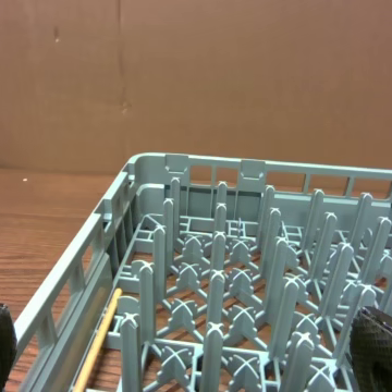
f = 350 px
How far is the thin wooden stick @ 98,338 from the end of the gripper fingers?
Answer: Approximately 21.5 cm.
